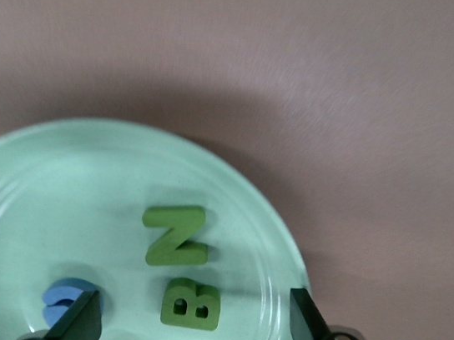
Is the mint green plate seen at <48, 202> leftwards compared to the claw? Yes
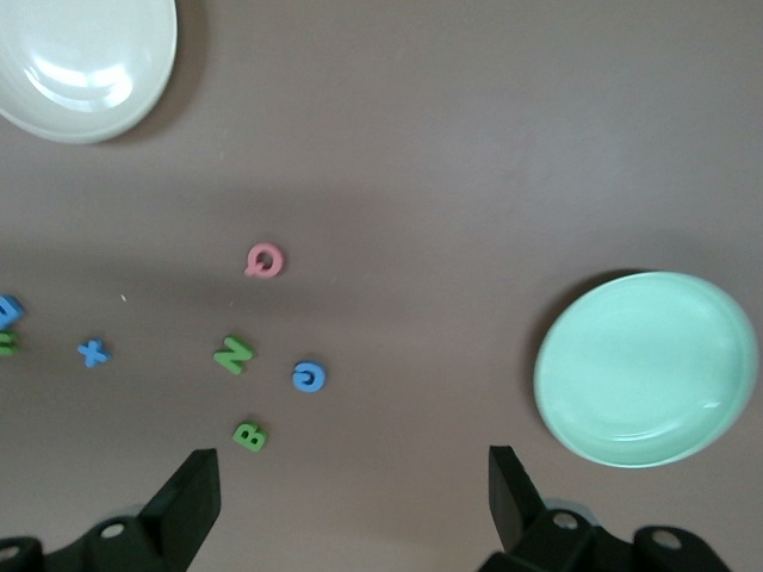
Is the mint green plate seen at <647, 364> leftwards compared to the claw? No
